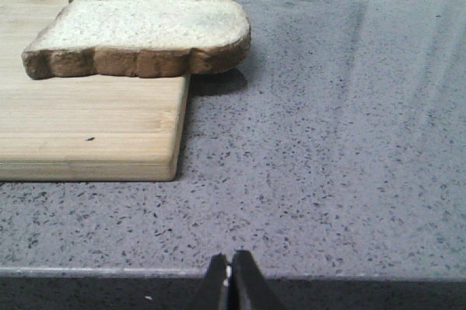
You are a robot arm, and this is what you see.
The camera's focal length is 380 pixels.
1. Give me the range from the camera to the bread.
9.6 inches
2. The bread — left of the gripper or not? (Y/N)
Y
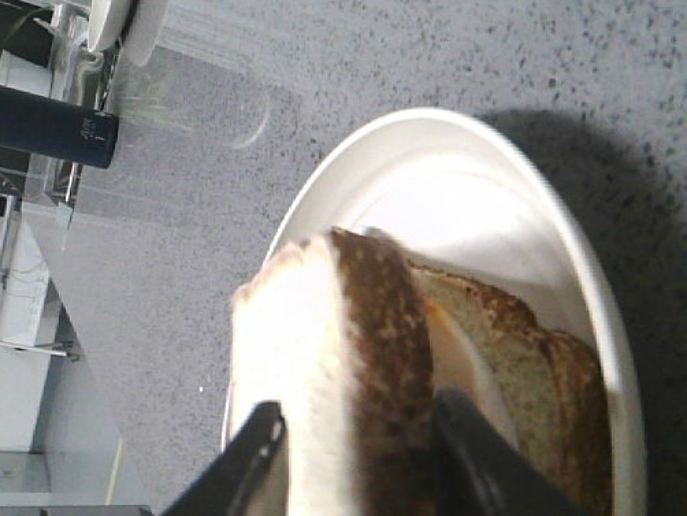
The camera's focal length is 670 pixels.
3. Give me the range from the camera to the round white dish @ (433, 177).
8.5 inches
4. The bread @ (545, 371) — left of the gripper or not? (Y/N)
N
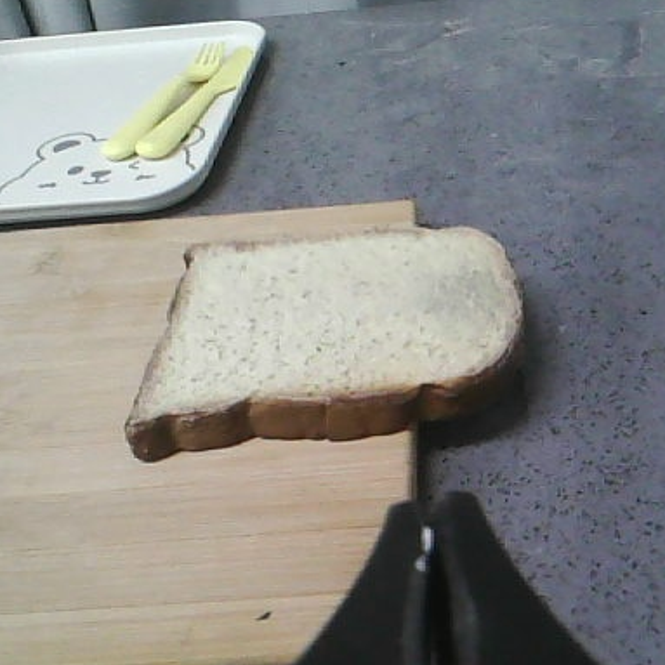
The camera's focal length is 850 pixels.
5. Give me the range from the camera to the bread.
12.3 inches
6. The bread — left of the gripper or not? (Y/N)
Y
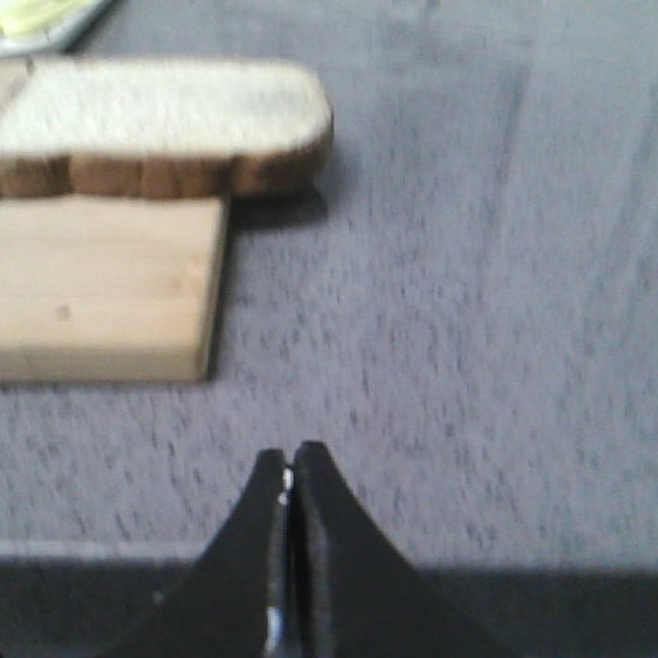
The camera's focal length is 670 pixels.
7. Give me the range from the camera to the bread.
10.3 inches
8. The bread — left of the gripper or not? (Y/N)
Y
